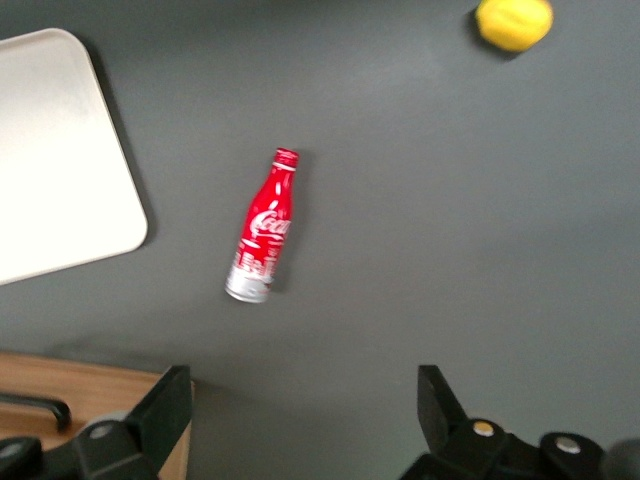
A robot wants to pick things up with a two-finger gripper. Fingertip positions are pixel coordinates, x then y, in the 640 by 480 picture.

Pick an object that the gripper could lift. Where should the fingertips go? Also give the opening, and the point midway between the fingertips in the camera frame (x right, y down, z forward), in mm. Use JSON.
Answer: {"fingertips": [[239, 215], [296, 233]], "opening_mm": 71, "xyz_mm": [-68, -19, 468]}

